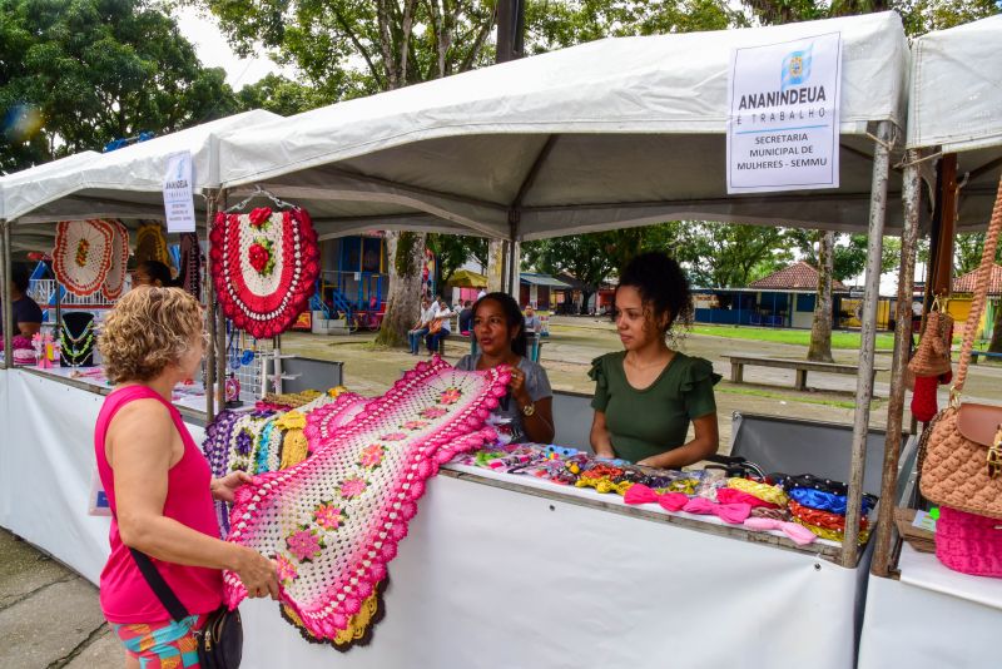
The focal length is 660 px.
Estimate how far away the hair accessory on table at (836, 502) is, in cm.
180.1
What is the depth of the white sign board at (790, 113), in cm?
151.3
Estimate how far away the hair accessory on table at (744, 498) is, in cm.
178.2
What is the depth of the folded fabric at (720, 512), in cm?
169.7
